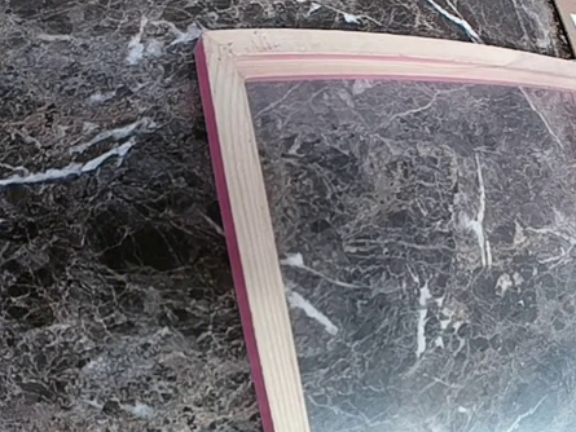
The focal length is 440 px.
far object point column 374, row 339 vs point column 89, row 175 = point column 374, row 339
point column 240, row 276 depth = 184 mm
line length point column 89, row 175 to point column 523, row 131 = 279 mm
